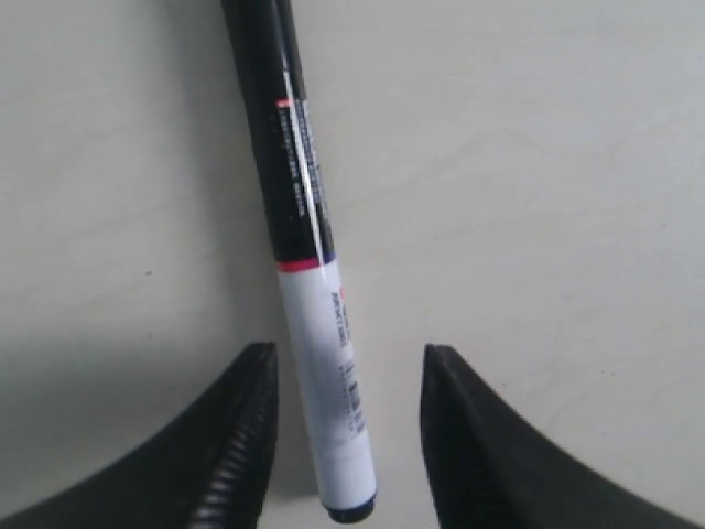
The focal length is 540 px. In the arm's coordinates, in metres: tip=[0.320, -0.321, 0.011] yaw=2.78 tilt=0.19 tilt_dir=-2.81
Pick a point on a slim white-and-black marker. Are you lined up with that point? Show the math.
Slim white-and-black marker: at (314, 332)
Where the gripper would land: (349, 358)
Error right in the image ≈ -0.009 m
Error up in the image ≈ 0.007 m
Image right, in the arm's axes = (cos(yaw), sin(yaw)) = (cos(2.78), sin(2.78)) = (-0.935, 0.354)
Image up, in the arm's axes = (-sin(yaw), cos(yaw)) = (-0.354, -0.935)
Move = error right × image right + error up × image up = -0.009 × (-0.935, 0.354) + 0.007 × (-0.354, -0.935) = (0.006, -0.010) m
New position = tip + move = (0.320, -0.321) + (0.006, -0.010) = (0.326, -0.331) m
Length of the move = √(0.006² + (-0.010)²) = 0.012 m
Lined up (within 0.02 m)? 0.012 < 0.02, so yes
